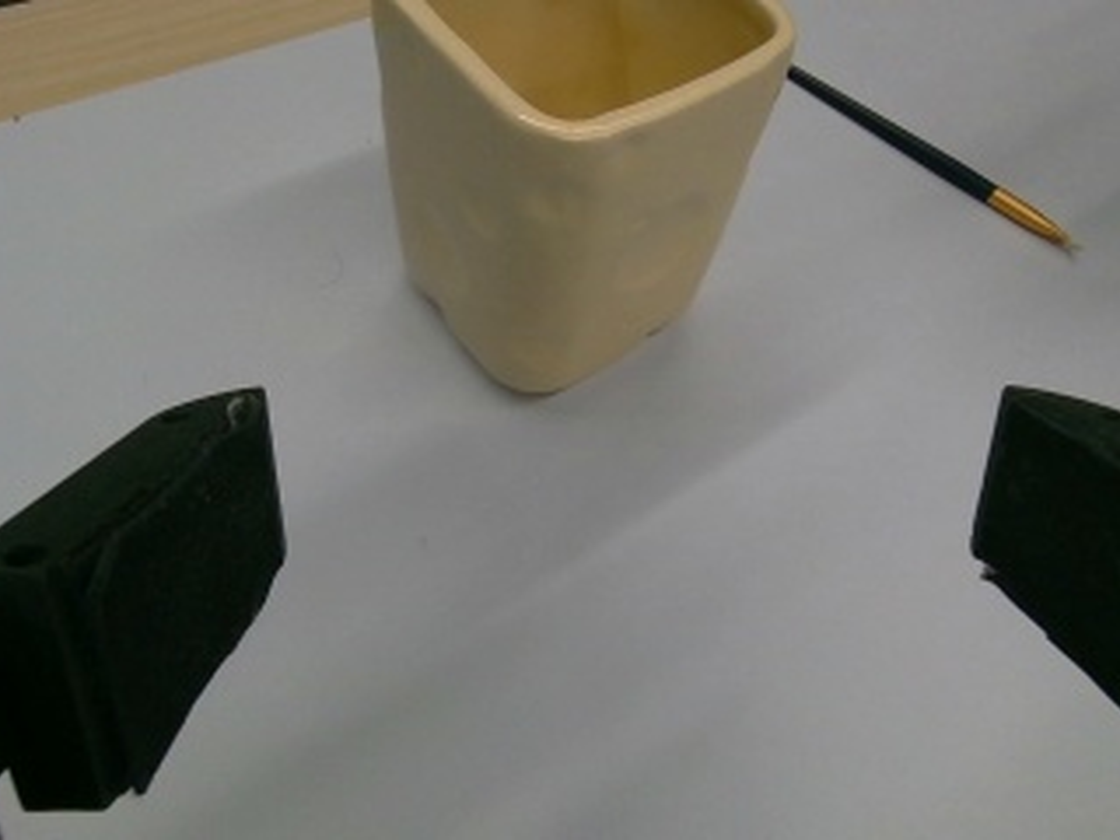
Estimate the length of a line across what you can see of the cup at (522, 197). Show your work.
True size ≈ 10.0 cm
Edges: (393, 197), (736, 197)
Size in the image = 736 - 393 = 343 px
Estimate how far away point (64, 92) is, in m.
0.324
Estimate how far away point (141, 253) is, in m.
0.264
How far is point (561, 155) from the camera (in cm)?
15.8
